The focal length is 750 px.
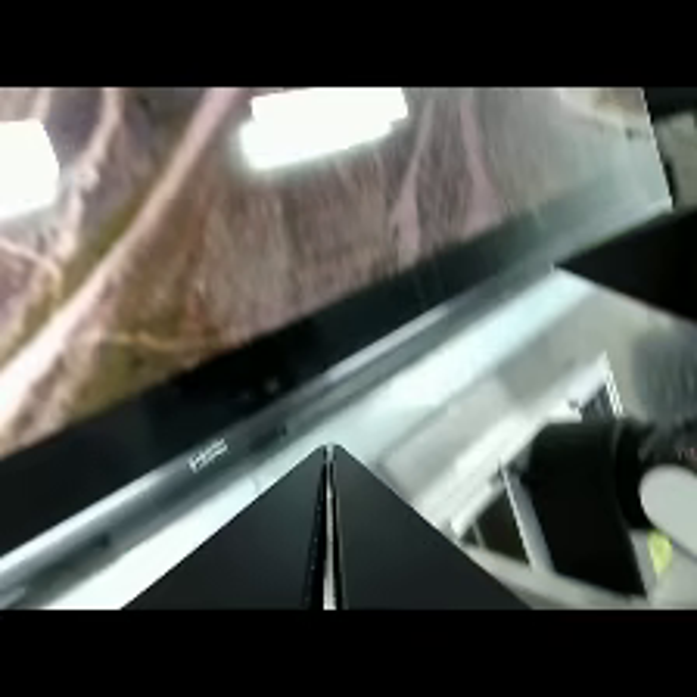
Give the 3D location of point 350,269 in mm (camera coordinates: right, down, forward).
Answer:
(18, -67, 548)

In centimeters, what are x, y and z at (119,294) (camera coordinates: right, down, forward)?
(-11.2, -3.6, 40.8)

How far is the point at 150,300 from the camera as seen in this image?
42.2cm

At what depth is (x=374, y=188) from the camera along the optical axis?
0.579 metres

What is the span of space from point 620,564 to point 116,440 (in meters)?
0.409

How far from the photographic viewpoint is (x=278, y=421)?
0.474m

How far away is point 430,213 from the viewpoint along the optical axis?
63.1cm

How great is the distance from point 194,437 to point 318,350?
0.396ft

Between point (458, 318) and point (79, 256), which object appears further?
point (458, 318)

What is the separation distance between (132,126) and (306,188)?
139mm

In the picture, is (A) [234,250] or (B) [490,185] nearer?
(A) [234,250]

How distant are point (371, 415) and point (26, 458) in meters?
0.237

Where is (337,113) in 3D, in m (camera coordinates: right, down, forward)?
(0.009, -0.184, 0.557)

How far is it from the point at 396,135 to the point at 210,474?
33.0cm

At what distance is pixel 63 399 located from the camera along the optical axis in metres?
0.378

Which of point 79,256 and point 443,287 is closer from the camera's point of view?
point 79,256

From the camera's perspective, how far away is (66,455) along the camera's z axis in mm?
376

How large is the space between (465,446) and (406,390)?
0.082 meters

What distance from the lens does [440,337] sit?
606 mm

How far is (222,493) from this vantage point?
0.426 m

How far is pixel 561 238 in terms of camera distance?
31.27 inches
